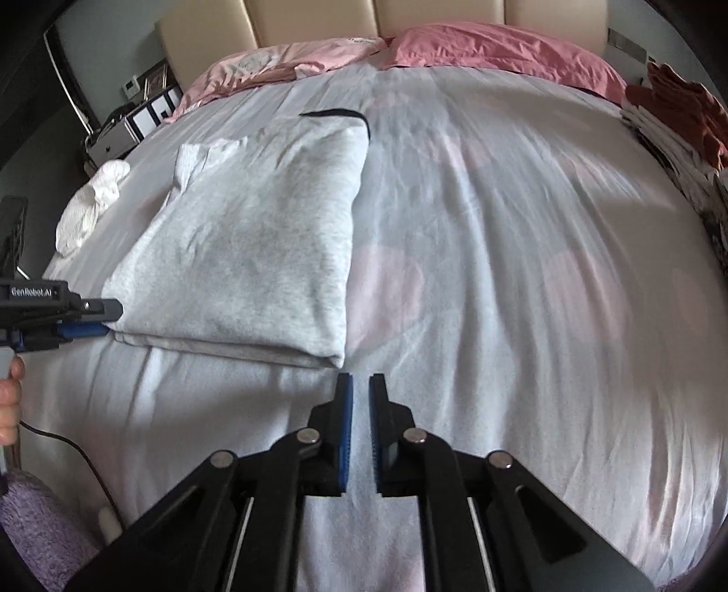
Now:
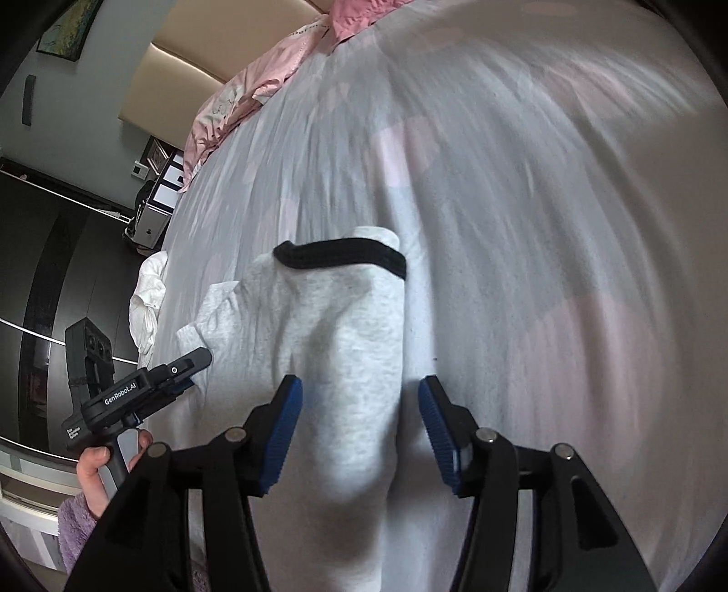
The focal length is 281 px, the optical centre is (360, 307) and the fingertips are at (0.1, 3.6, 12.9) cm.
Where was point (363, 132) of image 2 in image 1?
[427, 130]
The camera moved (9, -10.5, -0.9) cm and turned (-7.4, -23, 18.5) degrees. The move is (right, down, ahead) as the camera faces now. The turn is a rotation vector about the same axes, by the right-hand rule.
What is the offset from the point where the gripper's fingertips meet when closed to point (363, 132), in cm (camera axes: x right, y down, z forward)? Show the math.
In image 1: (427, 130)
Lens distortion: too large to triangulate
Estimated depth ≈ 20.6 cm
Right of the camera ≈ 0.3 cm
Down from the camera ≈ -15.0 cm
From the fingertips = (right, down, depth) − fingertips = (0.3, -15.0, 20.6) − (0.1, 3.6, 12.9) = (0.2, -18.6, 7.7) cm
Would the fingertips close on that exact spot? no
